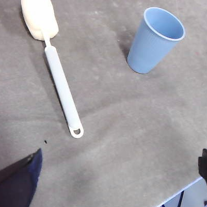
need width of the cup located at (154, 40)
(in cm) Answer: ~6.9 cm
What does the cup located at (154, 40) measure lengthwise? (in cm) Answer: ~12.3 cm
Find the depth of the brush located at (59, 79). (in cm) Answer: ~36.9 cm
